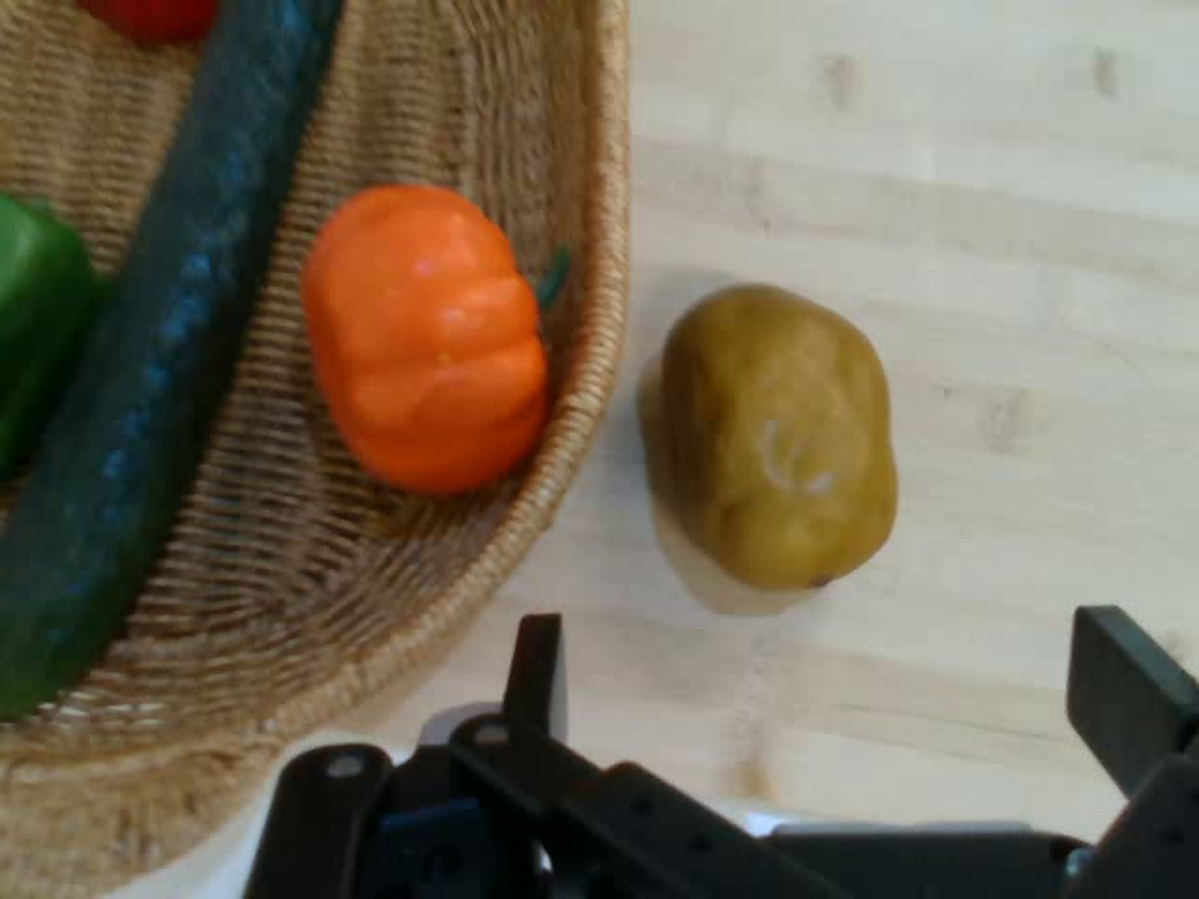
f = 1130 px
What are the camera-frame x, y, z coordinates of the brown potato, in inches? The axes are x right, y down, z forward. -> 1.9, -0.1, 12.1
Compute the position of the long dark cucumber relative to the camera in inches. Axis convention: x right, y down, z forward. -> -4.7, -1.0, 12.0
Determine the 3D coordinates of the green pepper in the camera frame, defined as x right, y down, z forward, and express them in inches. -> -5.8, -1.3, 11.8
